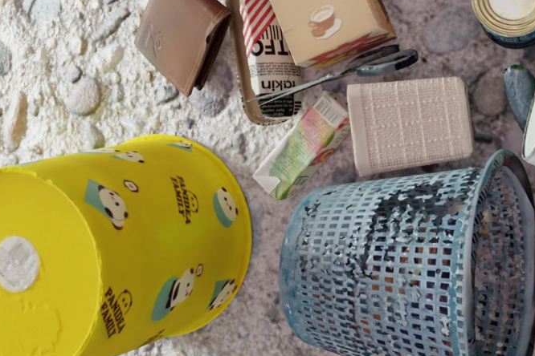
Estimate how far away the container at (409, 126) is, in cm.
73.1
